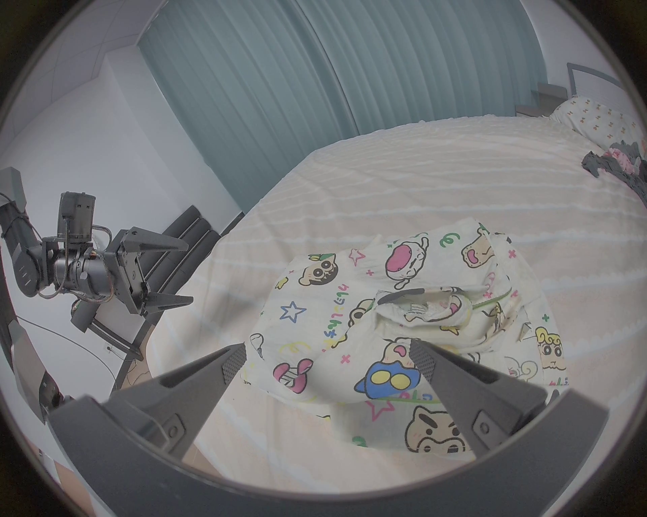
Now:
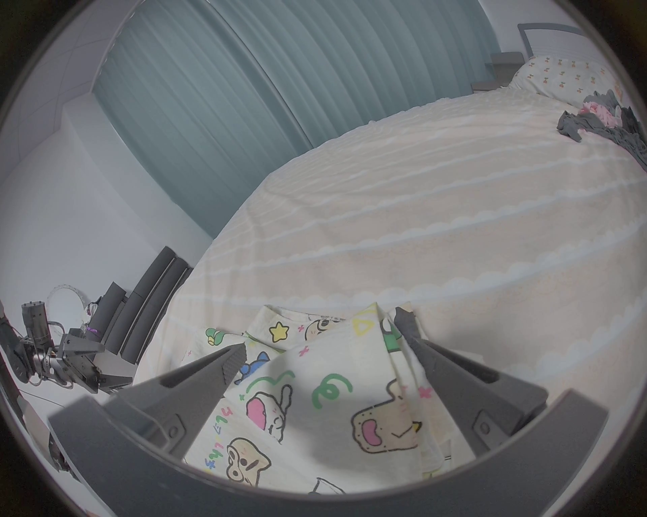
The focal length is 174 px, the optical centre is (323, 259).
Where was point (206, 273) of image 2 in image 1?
[264, 223]
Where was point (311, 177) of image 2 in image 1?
[374, 158]
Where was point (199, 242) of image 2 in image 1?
[227, 207]
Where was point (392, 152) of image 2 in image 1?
[452, 152]
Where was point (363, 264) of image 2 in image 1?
[450, 219]
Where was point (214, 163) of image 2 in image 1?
[257, 132]
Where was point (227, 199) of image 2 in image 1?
[263, 169]
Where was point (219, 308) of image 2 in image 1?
[299, 246]
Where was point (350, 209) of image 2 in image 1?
[427, 185]
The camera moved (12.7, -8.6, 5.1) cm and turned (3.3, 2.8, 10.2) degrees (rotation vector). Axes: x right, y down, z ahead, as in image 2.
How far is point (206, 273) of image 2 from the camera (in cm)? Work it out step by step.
In image 1: (264, 223)
Lens distortion: too large to triangulate
Depth ≈ 45.6 cm
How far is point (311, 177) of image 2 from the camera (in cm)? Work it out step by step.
In image 1: (374, 158)
Lens distortion: too large to triangulate
Depth ≈ 52.8 cm
